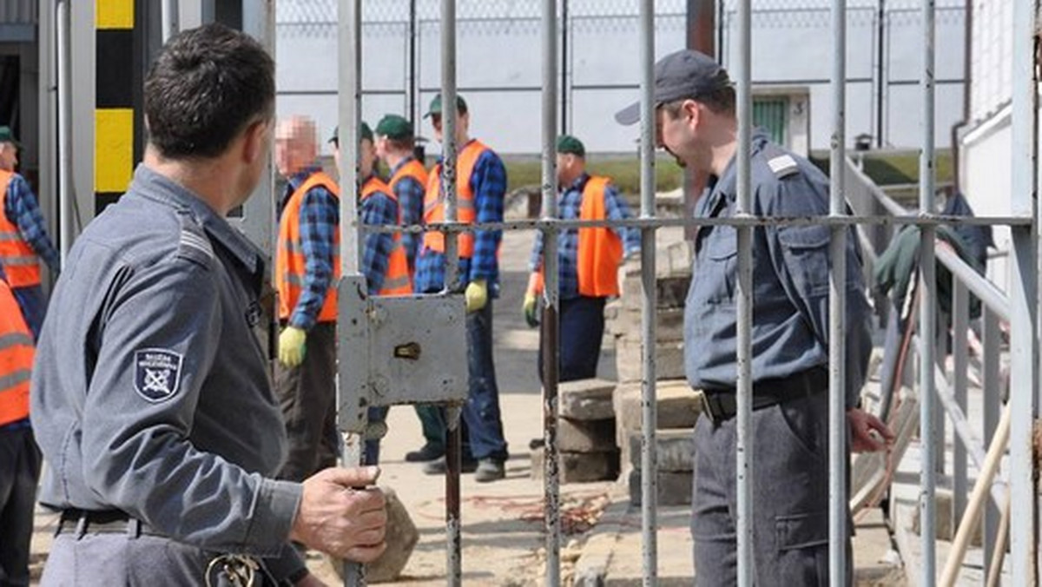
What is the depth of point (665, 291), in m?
8.922
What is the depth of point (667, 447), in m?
7.703
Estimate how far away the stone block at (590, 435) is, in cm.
916.4
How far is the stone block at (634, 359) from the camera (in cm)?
914.1
